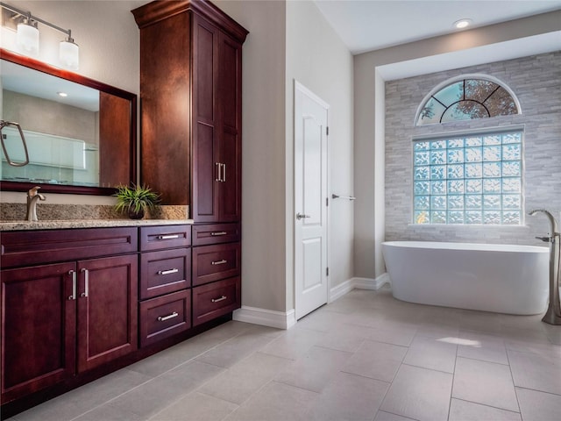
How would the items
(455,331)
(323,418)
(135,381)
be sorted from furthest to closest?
1. (455,331)
2. (135,381)
3. (323,418)

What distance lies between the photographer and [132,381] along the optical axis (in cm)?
188

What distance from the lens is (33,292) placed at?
158 centimetres

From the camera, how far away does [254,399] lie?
1.70 m

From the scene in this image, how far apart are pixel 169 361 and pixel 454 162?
4.15 m

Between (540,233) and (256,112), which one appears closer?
(256,112)

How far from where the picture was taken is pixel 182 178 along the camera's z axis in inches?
100

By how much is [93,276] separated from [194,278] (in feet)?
2.57

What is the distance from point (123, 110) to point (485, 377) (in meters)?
3.00

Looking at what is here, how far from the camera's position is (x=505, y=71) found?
4184mm

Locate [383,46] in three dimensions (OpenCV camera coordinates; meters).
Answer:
(1.28, -2.04, 4.26)

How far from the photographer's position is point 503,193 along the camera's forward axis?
423 cm

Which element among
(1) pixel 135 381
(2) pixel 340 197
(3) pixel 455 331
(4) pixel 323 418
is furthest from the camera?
(2) pixel 340 197

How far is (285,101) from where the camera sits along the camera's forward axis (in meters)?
2.80

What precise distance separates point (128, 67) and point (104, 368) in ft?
7.11

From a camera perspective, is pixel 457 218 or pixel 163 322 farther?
pixel 457 218

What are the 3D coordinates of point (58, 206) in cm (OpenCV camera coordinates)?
(-142, -3, 219)

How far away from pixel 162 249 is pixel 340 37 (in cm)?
324

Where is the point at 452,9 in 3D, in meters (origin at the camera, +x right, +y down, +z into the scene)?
(1.75, -2.05, 3.48)

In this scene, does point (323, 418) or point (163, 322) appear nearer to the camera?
point (323, 418)

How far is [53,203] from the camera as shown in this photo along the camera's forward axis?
218cm

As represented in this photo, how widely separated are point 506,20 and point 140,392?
4.75m

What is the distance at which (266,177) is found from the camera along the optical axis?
2883mm
